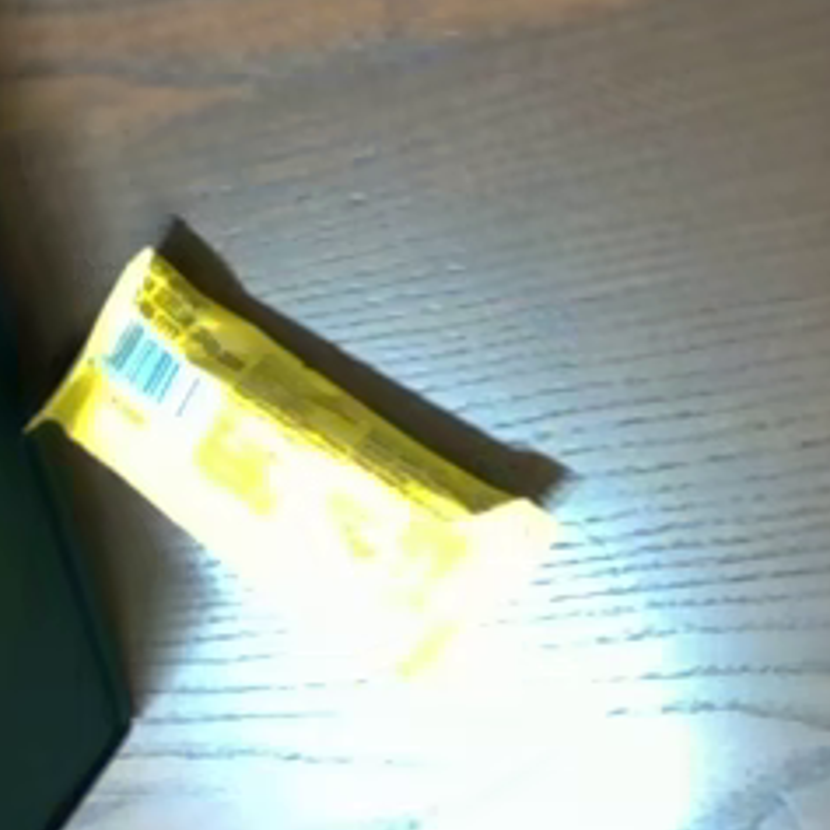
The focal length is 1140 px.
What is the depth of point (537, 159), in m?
0.254
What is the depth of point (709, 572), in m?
0.268
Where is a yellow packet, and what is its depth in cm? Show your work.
Pixel: (351, 523)
Edges: (88, 340), (487, 605)
Apparent size = sqrt((487 - 88)**2 + (605 - 340)**2) = 479 px
Real size ~ 11.3 cm
Depth = focal length * real size / apparent size = 1140 * 11.3 / 479 = 26.9 cm
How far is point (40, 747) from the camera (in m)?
0.263
